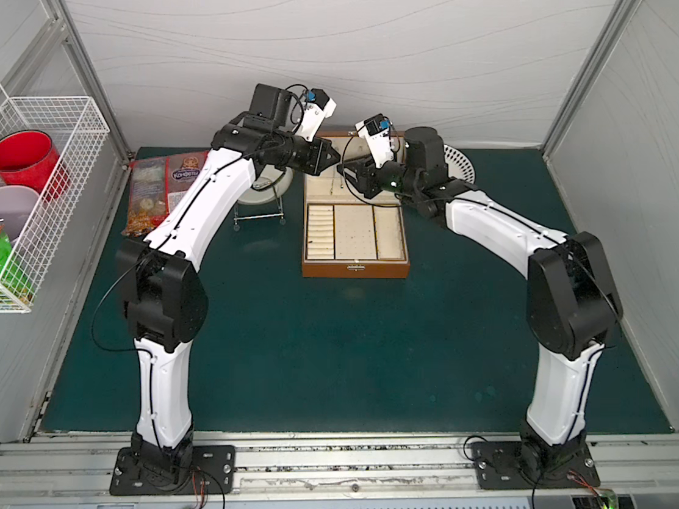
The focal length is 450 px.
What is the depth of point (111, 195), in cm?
119.8
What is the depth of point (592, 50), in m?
1.038
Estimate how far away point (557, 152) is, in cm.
124.8
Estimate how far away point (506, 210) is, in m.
0.638
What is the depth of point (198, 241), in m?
0.542
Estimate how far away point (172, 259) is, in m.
0.519
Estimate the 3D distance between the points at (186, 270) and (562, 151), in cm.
111.1
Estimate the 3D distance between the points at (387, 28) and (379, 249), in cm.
49.1
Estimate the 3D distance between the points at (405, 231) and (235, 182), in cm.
51.4
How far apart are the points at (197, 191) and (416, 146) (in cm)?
36.1
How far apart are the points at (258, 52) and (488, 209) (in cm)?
65.4
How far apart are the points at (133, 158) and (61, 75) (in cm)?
30.9
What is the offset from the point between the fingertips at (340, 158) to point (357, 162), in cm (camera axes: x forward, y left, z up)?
-3.4, -3.1, -0.9
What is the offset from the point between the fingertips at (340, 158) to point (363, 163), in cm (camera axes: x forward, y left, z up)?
-4.1, -4.1, -1.3
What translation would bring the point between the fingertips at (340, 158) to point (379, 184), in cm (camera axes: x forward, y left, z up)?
-3.9, -7.1, -5.1
